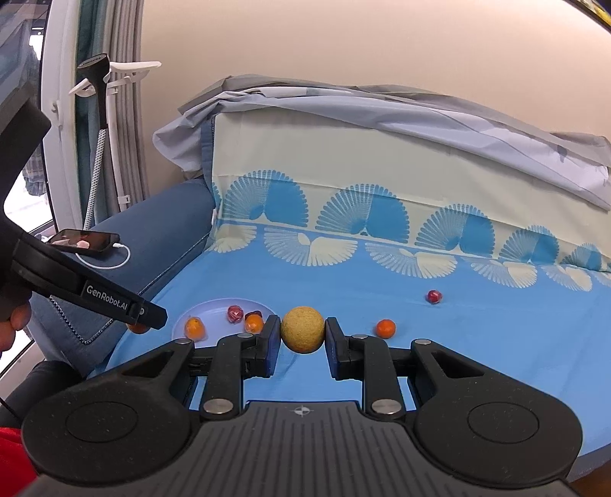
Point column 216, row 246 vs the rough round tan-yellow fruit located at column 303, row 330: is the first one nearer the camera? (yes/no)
no
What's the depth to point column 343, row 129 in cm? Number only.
76.6
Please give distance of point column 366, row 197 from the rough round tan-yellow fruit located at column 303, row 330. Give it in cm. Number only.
73.7
